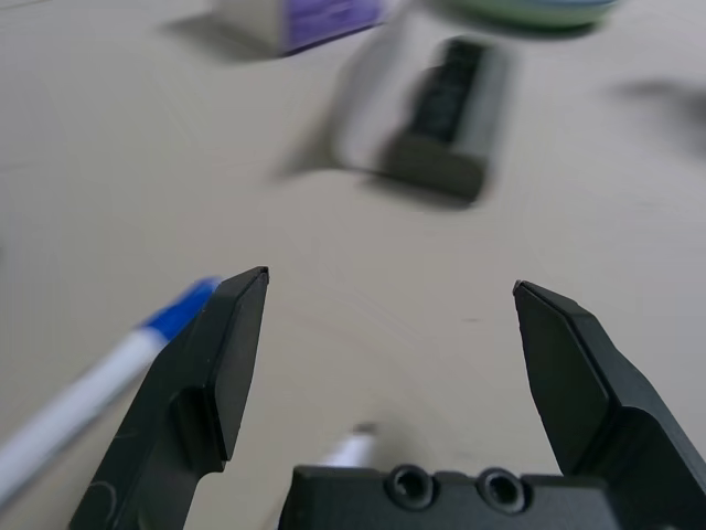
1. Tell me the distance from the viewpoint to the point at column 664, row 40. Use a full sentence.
The camera sees the point at column 664, row 40 at a depth of 415 mm.
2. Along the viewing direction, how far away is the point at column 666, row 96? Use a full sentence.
Looking through the camera, the point at column 666, row 96 is about 341 mm away.
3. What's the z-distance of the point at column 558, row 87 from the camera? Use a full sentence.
The camera is separated from the point at column 558, row 87 by 339 mm.
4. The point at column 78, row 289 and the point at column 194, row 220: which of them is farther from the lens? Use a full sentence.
In terms of distance to the camera, between the point at column 78, row 289 and the point at column 194, row 220 the larger belongs to the point at column 194, row 220.
